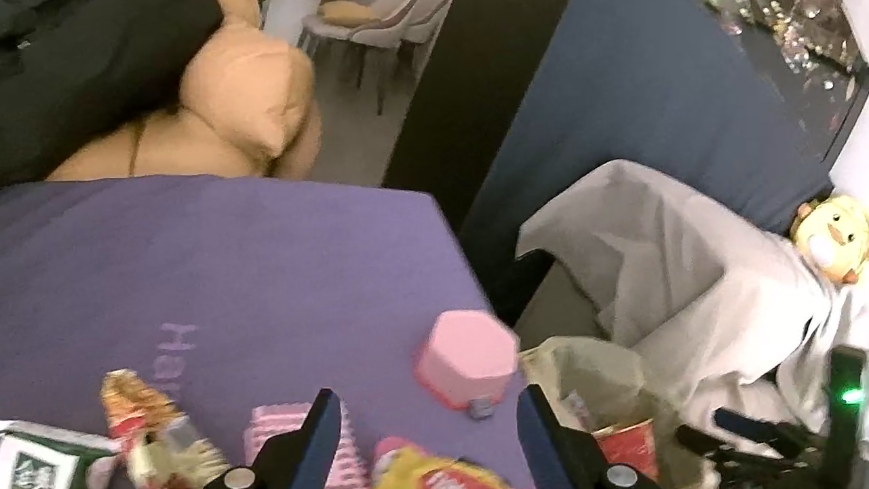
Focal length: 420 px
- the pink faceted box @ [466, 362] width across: 5.9 cm
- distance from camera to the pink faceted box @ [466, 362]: 25.8 cm
